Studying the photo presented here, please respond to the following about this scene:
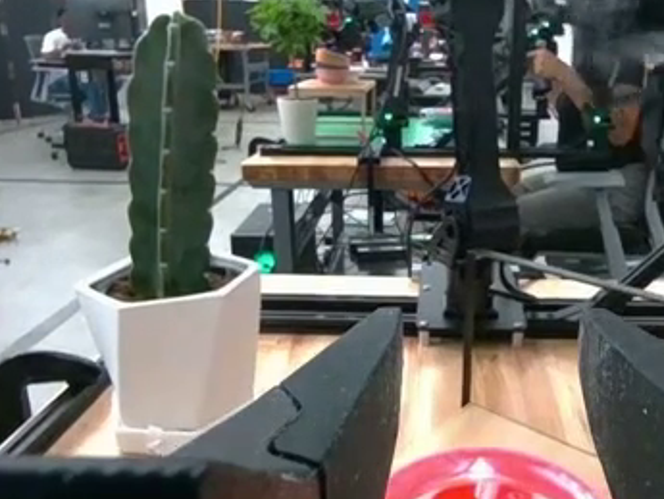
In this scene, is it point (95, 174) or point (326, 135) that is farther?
point (95, 174)

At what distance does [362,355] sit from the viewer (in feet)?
0.28

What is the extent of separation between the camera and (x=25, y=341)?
8.628 feet

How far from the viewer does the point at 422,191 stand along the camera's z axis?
1719 mm

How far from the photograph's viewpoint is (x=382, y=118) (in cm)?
191.9

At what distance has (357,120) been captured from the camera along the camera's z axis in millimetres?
2056

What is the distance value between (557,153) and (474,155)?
4.337 ft

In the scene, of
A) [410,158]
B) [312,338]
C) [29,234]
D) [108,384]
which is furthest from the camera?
[29,234]

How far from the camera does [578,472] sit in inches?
16.51

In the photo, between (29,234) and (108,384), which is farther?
(29,234)

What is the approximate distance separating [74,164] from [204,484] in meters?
5.95

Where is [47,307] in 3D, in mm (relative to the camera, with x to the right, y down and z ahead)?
(-1205, 245, 2948)

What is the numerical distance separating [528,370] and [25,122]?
6.25 meters

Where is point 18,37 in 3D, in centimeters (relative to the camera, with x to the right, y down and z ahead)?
(-263.5, -182.0, 578.3)

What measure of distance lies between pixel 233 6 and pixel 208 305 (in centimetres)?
516.9

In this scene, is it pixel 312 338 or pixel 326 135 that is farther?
pixel 326 135

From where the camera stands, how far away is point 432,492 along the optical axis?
0.40 meters

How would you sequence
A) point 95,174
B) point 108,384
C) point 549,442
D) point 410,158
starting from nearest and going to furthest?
1. point 549,442
2. point 108,384
3. point 410,158
4. point 95,174

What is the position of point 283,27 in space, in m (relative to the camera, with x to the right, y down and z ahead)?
(-0.139, -0.675, 1.927)

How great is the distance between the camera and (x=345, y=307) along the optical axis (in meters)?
0.78

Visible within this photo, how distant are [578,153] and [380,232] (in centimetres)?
106.1

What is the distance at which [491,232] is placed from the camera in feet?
2.16

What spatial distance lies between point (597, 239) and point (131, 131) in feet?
5.20
